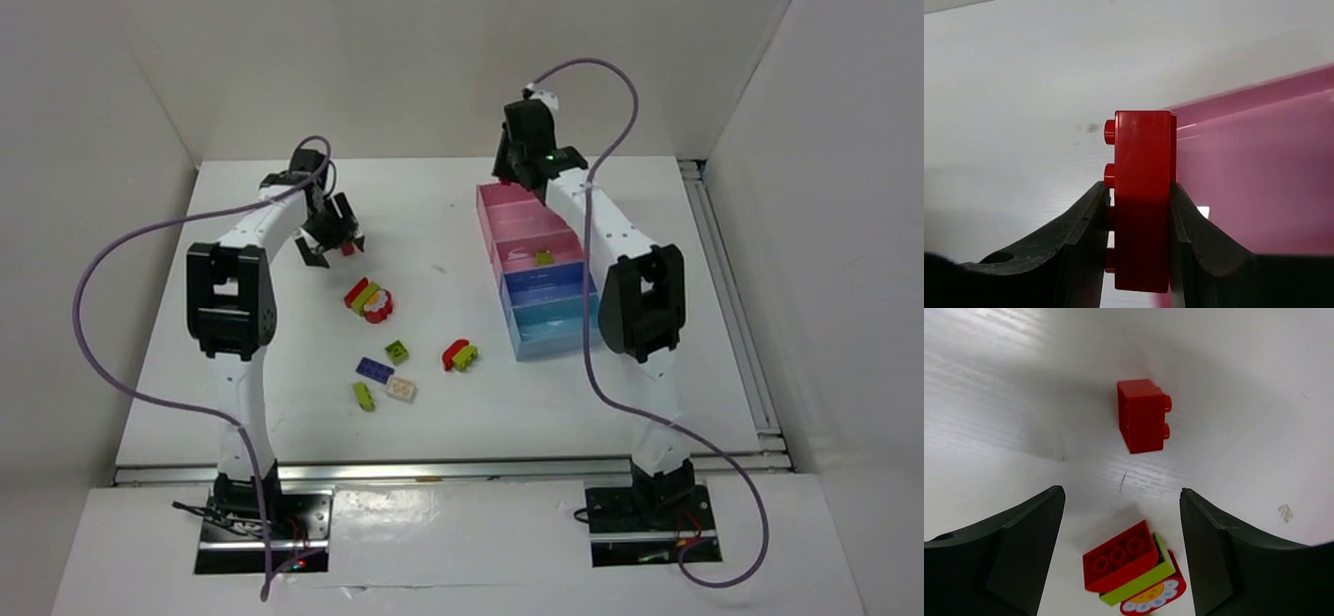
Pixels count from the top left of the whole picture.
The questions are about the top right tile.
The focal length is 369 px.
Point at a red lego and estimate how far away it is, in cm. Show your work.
Position in the image: (1144, 167)
Edge pixels: (1140, 110), (1140, 291)
Size in pixels = 291 − 110 = 181 px
Actual size ≈ 6.3 cm
Depth = focal length × actual size / size in pixels = 369 × 6.3 / 181 = 12.8 cm
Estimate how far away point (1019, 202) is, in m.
0.352
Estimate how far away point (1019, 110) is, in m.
0.362
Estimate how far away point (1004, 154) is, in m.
0.361
